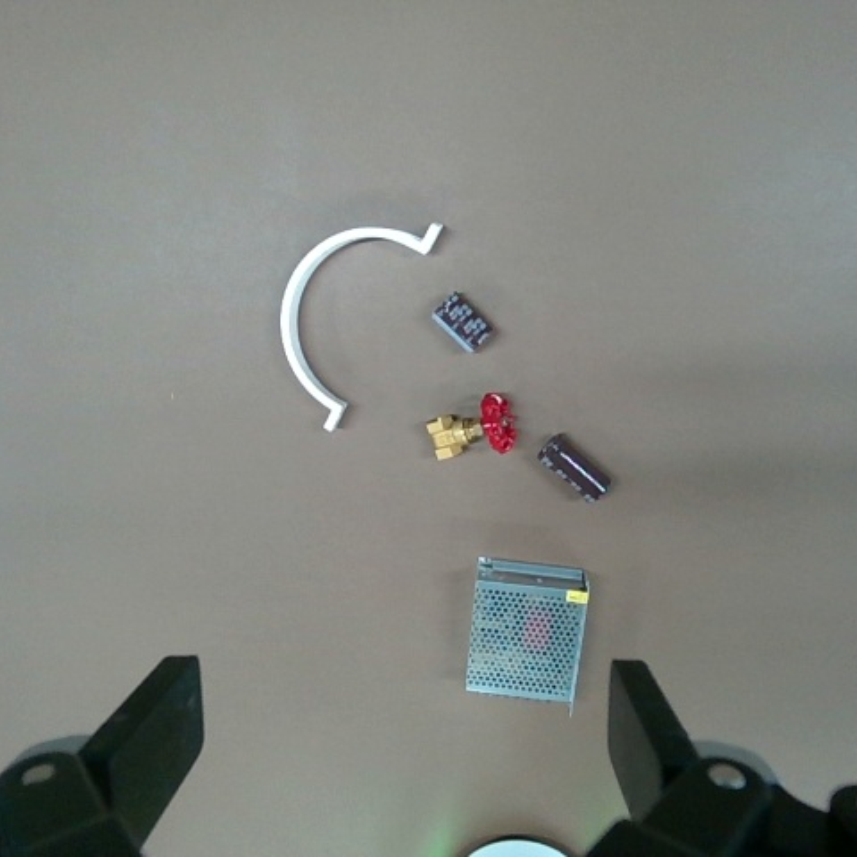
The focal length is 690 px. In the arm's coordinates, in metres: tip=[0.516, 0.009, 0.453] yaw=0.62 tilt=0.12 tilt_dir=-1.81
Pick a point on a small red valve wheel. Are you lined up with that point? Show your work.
Small red valve wheel: at (500, 429)
Where the gripper would land: (481, 427)
Gap right in the picture ≈ 0.016 m
Gap up in the picture ≈ -0.002 m
Picture right, in the arm's axes = (cos(yaw), sin(yaw)) = (cos(0.62), sin(0.62)) = (0.814, 0.581)
Picture up, in the arm's axes = (-sin(yaw), cos(yaw)) = (-0.581, 0.814)
Move = gap right × picture right + gap up × picture up = 0.016 × (0.814, 0.581) + (-0.002) × (-0.581, 0.814) = (0.014, 0.008) m
Goal = tip + move = (0.516, 0.009) + (0.014, 0.008) = (0.530, 0.017) m
Distance to move = √(0.014² + 0.008²) = 0.016 m
Lined up (within 0.02 m)? 0.016 < 0.02, so yes
